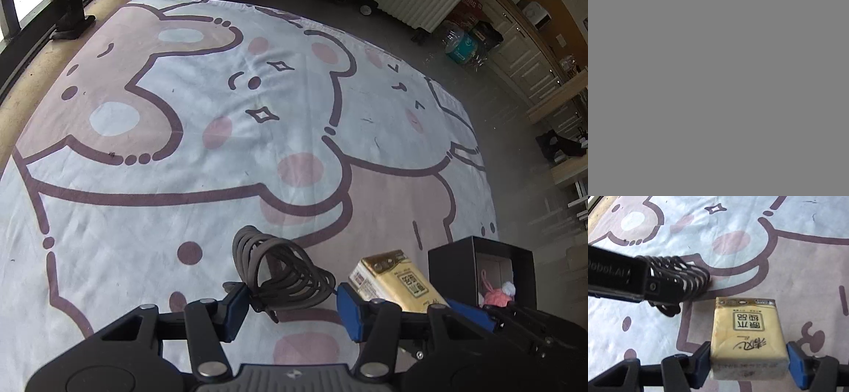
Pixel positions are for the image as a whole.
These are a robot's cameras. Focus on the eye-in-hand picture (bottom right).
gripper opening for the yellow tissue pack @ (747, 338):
44 millimeters
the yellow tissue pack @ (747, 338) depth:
133 millimeters
